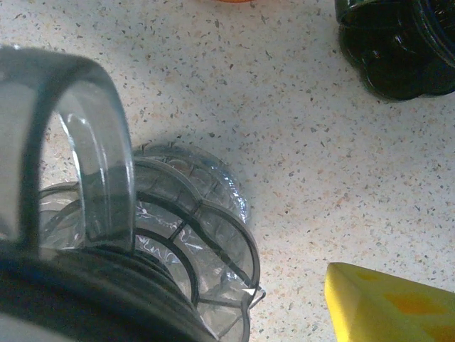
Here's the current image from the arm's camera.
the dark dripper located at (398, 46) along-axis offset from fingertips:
13 cm
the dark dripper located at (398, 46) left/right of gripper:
right
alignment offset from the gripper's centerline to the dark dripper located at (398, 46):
right: 11 cm / up: 7 cm
